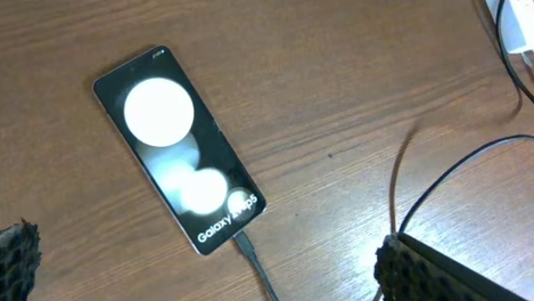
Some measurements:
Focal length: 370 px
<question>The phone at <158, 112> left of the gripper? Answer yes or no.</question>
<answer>yes</answer>
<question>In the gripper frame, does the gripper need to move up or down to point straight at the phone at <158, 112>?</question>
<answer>down</answer>
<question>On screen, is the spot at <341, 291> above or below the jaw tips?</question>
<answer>below</answer>
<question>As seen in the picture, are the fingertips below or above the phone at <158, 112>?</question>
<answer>below</answer>
